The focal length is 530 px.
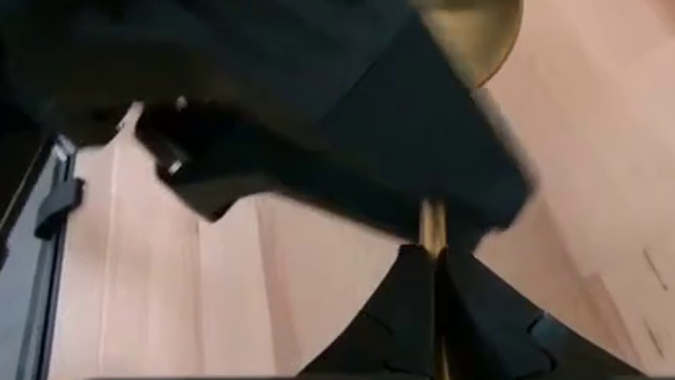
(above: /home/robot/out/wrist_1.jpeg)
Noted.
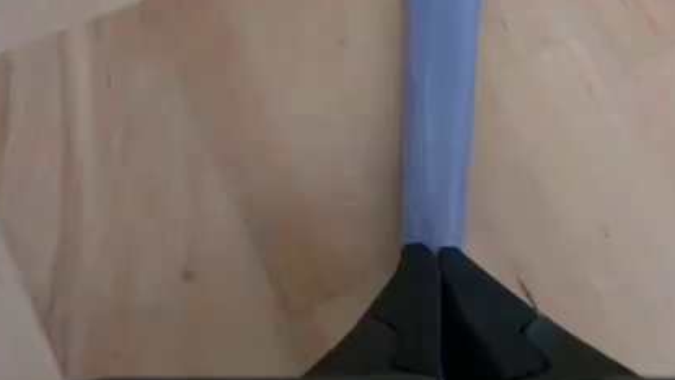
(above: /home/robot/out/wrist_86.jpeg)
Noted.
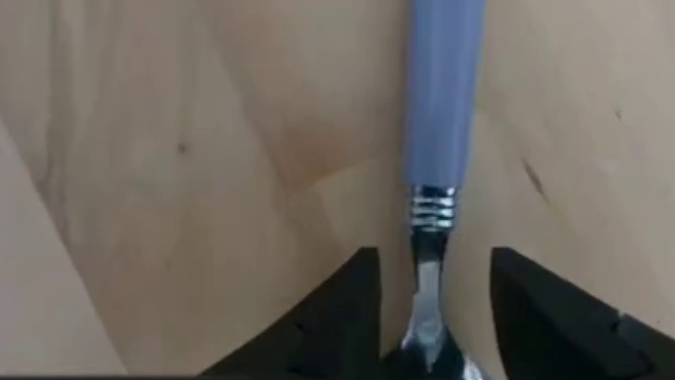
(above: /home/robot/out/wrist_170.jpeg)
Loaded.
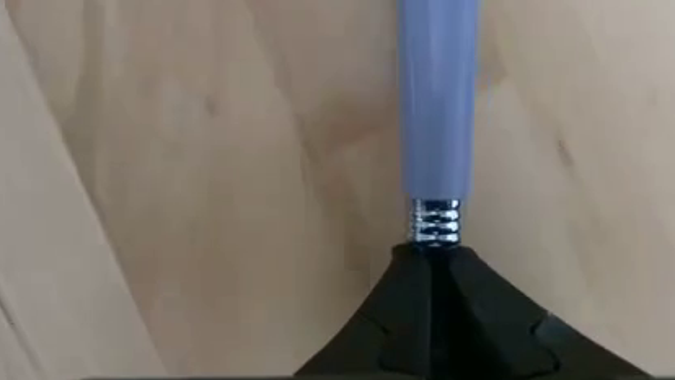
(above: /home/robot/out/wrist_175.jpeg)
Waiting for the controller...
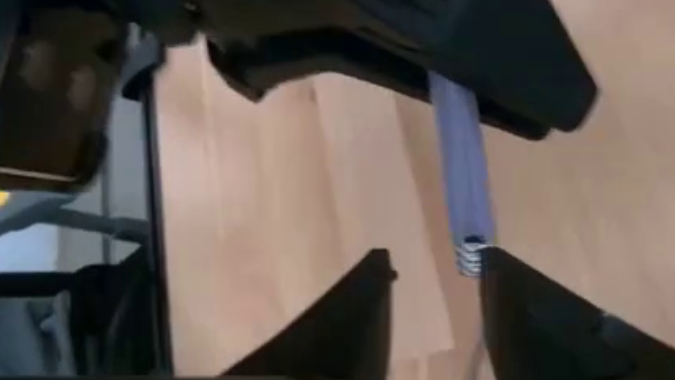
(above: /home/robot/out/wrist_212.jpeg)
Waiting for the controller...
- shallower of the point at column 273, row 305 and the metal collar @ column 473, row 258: metal collar @ column 473, row 258
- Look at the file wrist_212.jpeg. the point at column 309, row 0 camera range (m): 0.096
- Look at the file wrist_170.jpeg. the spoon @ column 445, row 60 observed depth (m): 0.103
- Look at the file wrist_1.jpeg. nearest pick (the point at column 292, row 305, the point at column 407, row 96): point at column 407, row 96
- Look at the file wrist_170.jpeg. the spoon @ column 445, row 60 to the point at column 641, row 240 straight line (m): 0.064
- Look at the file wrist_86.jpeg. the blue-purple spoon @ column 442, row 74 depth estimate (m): 0.108
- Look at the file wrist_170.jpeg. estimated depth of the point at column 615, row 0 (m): 0.114
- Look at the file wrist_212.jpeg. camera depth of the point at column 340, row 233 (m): 0.248
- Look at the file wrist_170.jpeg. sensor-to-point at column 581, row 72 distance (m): 0.115
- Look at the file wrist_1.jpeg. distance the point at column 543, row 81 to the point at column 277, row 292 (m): 0.157
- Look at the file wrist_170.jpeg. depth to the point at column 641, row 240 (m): 0.117
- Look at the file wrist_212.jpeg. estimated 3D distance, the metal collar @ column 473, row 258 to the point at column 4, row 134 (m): 0.093
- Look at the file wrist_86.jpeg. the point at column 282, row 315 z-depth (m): 0.116
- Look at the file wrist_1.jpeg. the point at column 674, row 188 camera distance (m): 0.163
